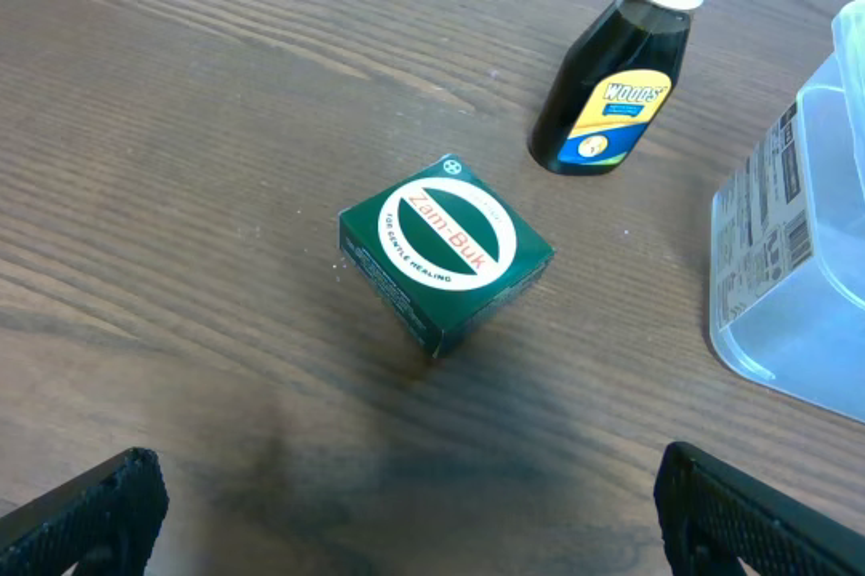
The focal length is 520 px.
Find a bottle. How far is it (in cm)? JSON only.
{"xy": [615, 79], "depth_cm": 22.1}
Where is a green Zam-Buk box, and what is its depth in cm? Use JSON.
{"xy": [449, 255], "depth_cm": 20.4}
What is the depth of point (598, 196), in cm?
26.6
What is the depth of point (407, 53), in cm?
30.6
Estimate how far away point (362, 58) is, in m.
0.298
